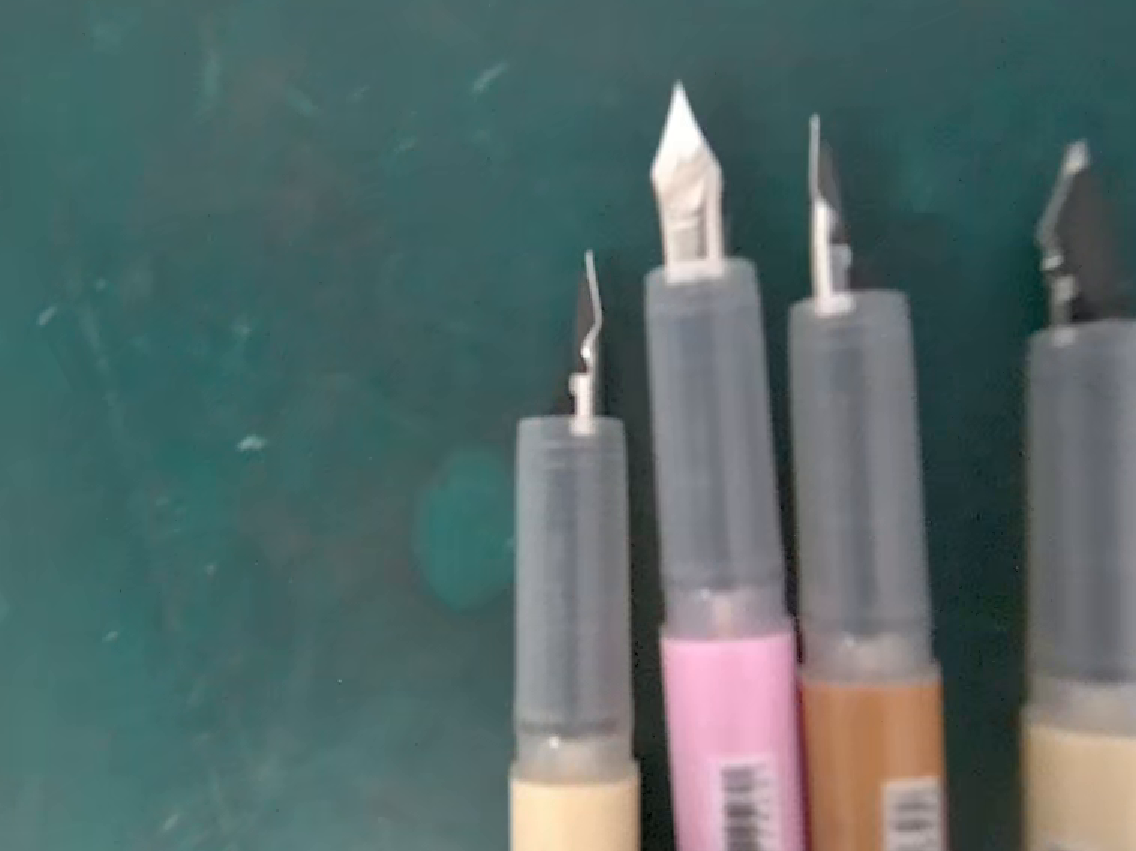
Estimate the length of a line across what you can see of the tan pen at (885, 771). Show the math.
Real span: about 1.1 cm
Opposite edges: (806, 775), (944, 769)
Apparent span = sqrt((944 - 806)^2 + (775 - 769)^2) = 138 px
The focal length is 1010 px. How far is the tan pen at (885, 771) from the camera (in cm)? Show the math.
Depth = focal length * real span / apparent span = 1010 * 1.1 / 138 = 8.1 cm
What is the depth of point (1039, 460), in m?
0.09
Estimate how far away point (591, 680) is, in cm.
9.1
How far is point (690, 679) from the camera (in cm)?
8.9
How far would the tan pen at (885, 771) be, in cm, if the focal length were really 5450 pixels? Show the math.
Depth = focal length * real span / apparent span = 5450 * 1.1 / 138 = 43.4 cm
